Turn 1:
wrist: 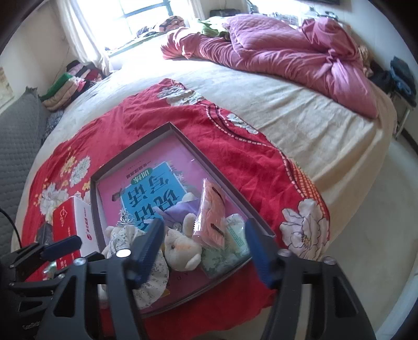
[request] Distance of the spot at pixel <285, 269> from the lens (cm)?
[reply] Roughly 6.1 cm.
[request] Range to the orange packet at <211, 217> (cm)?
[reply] Roughly 17.5 cm.
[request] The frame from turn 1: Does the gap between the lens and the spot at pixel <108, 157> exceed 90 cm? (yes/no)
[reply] No.
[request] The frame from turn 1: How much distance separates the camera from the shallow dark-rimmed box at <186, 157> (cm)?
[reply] Roughly 30.0 cm.
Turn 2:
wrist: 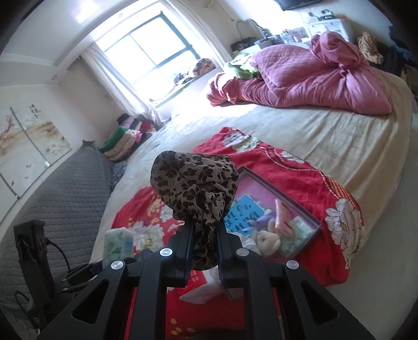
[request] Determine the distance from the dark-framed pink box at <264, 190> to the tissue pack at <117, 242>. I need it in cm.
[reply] Roughly 36.1 cm.
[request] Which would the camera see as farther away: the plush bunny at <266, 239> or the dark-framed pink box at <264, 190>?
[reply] The dark-framed pink box.
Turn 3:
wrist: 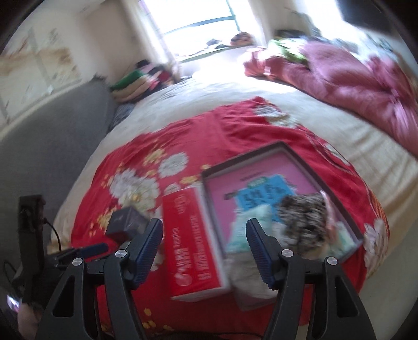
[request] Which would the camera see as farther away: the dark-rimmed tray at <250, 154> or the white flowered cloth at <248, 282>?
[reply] The dark-rimmed tray.
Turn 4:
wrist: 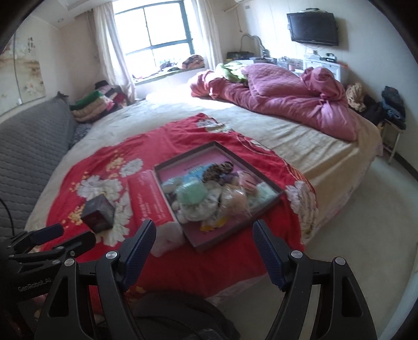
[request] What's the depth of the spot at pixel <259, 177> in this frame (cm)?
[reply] Roughly 39.4 cm.
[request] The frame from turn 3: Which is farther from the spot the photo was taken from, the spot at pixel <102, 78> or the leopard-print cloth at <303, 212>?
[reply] The spot at pixel <102, 78>.
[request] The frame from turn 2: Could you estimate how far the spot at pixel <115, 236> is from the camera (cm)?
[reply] Roughly 18.1 cm.
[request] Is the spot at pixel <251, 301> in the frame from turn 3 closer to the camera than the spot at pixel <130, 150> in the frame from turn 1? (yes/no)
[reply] Yes.
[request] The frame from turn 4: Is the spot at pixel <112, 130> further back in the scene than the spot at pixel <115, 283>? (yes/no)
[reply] Yes.
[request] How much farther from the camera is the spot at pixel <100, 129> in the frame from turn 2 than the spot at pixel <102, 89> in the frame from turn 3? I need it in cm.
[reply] 111.0 cm.
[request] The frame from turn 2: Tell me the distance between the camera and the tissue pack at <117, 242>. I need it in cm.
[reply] Roughly 17.7 cm.
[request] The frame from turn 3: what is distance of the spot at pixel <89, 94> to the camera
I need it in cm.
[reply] Roughly 110.8 cm.
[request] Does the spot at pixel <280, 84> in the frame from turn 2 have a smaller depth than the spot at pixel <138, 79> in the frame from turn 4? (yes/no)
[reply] Yes.
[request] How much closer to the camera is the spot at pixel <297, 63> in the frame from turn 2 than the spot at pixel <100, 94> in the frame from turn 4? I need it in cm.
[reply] 94.5 cm.
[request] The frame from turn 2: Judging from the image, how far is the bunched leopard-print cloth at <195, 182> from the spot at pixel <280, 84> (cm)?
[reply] Roughly 75.9 cm.
